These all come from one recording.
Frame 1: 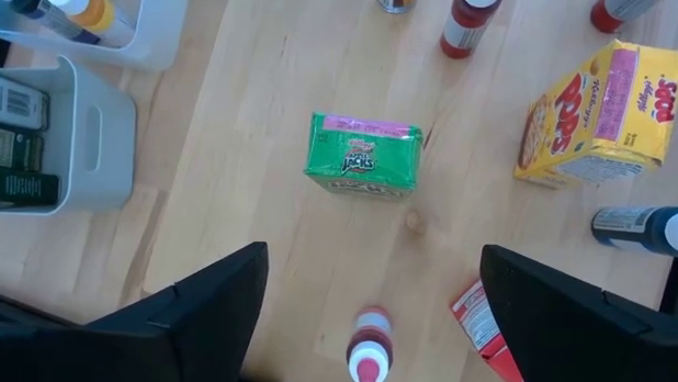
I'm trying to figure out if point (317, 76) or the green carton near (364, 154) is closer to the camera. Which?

The green carton near (364, 154).

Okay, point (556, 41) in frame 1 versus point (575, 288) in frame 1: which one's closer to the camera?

Point (575, 288) in frame 1.

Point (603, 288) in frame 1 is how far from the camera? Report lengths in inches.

Approx. 12.3 inches.

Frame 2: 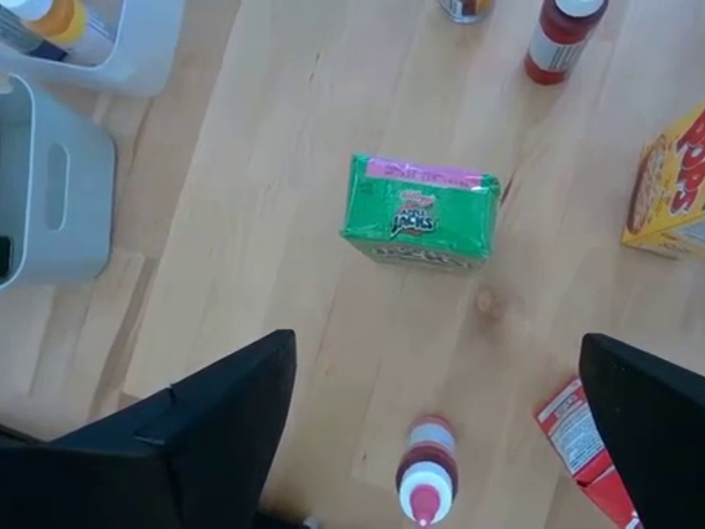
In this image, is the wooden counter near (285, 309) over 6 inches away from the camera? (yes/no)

Yes.

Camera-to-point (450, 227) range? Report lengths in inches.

Approx. 8.5 inches.

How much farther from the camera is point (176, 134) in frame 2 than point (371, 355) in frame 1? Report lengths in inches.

5.7 inches.

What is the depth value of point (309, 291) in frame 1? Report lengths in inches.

Approx. 13.5 inches.

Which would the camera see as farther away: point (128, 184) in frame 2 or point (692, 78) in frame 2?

Point (128, 184) in frame 2.

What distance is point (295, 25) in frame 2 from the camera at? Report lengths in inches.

Approx. 14.5 inches.

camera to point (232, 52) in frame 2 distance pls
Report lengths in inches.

Approx. 14.9 inches.

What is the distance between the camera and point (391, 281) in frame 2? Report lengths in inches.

Approx. 13.5 inches.

